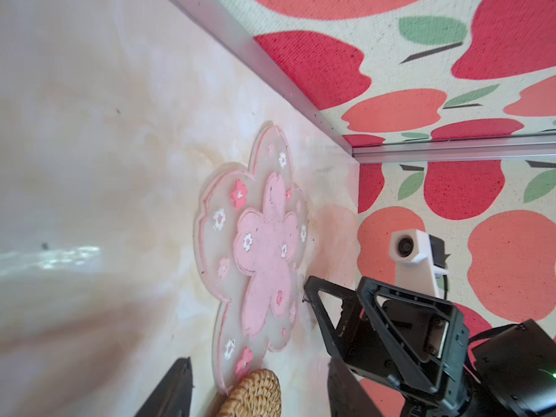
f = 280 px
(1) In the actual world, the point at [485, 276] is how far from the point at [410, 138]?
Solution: 28.1 centimeters
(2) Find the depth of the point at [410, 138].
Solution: 55.1 centimeters
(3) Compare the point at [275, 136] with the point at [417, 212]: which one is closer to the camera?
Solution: the point at [275, 136]
